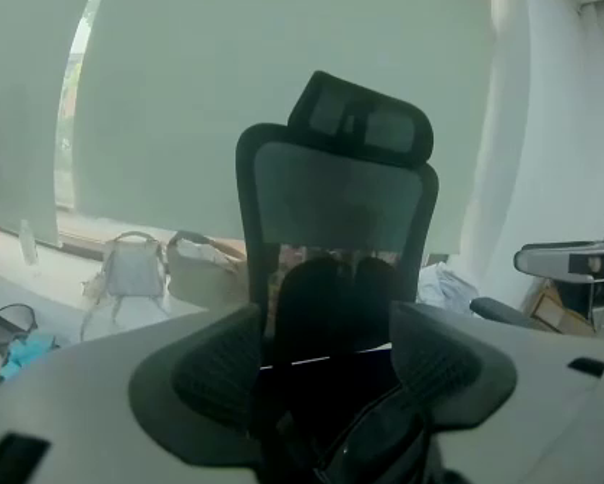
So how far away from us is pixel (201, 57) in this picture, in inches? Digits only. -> 21.2
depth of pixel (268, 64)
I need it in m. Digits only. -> 0.580
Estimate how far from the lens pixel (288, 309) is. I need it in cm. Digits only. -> 50.1
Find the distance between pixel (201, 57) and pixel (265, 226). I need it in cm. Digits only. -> 62.2
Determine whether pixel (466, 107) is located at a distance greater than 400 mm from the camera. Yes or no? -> Yes.
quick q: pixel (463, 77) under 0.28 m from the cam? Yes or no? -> No.
